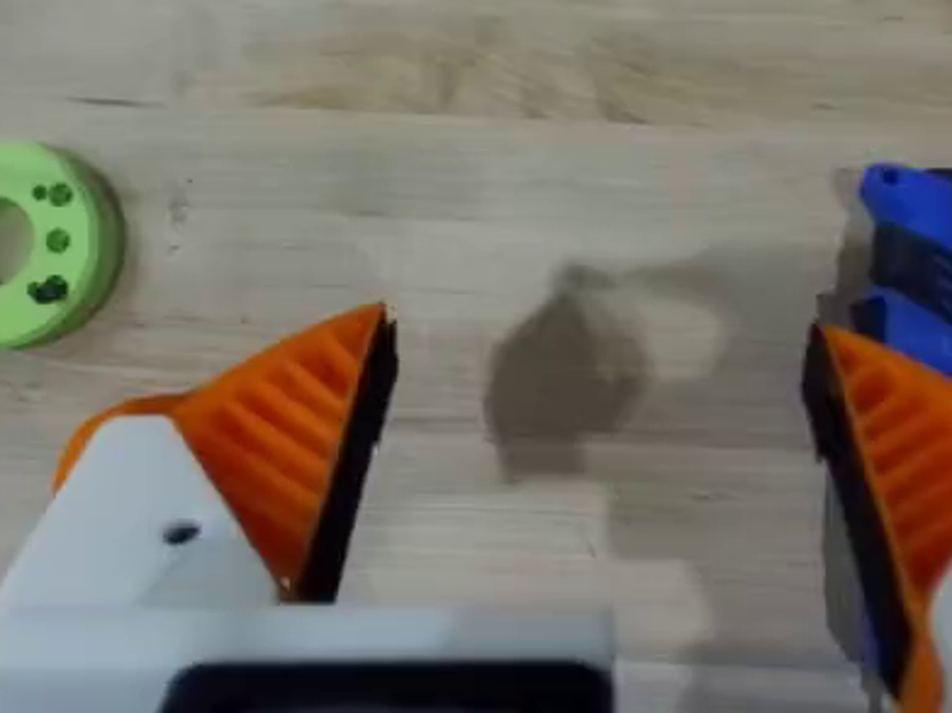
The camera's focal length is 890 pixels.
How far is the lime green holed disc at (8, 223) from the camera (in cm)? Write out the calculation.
Real size: about 8.5 cm
Edge pixels: (8, 142), (8, 346)
Size in the image = 346 - 142 = 204 px
Depth = focal length * real size / size in the image = 890 * 8.5 / 204 = 37.1 cm
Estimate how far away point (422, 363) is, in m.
0.384
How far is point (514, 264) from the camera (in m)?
0.387
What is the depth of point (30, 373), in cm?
38.4
